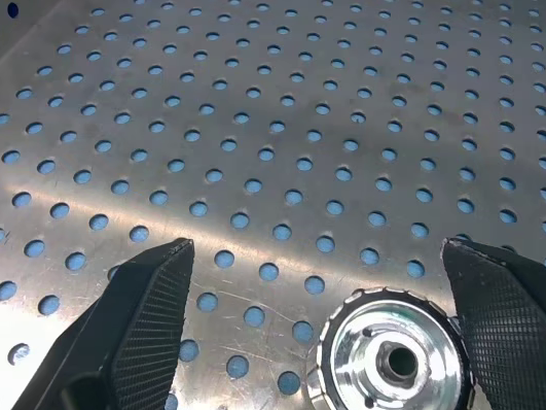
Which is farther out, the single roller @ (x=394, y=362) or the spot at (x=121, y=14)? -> spot at (x=121, y=14)
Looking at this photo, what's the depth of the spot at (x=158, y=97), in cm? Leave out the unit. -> 18.2
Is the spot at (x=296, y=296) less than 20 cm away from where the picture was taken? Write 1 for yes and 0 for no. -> 1
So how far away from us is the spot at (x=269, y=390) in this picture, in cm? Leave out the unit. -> 12.1
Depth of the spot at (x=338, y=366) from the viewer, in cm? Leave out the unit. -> 12.1
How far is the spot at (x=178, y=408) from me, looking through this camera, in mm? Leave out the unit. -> 119
